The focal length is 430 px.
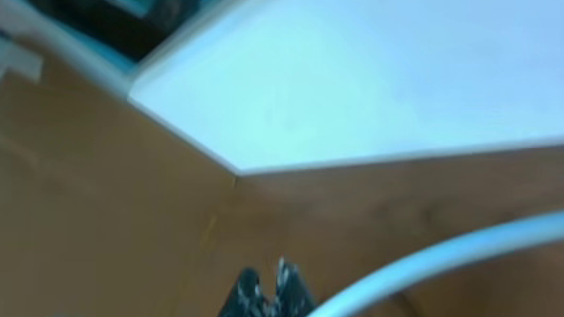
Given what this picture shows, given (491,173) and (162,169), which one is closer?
(491,173)

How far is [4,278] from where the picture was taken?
2.664 feet

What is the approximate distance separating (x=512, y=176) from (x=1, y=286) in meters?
0.914

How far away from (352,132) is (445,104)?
18.6 centimetres

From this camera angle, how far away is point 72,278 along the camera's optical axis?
0.882 meters

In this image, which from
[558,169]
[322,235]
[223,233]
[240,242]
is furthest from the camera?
[223,233]

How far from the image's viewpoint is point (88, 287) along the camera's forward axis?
89.9 centimetres

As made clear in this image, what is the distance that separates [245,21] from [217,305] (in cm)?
58.7

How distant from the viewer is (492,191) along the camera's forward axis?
0.569 meters

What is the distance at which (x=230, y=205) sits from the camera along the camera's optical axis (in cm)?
107.7

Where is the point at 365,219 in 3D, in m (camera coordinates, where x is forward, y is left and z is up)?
(0.707, -0.136, -0.099)

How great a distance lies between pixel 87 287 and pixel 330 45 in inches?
28.84

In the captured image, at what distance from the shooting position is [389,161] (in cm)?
74.2

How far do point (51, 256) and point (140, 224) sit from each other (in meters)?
0.198

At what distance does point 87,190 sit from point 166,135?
0.233 meters

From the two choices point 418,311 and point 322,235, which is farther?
point 322,235

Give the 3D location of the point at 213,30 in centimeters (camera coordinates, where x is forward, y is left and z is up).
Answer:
(63.5, 10.4, 19.3)

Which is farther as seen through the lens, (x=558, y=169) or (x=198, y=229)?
(x=198, y=229)

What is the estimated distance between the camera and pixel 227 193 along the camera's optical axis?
1.121 meters

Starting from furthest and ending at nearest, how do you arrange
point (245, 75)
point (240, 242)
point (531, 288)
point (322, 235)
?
point (240, 242), point (322, 235), point (245, 75), point (531, 288)

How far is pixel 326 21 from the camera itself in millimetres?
513

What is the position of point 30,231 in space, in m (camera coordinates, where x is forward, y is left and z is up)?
(0.848, 0.519, -0.150)

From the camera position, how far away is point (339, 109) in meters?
0.674
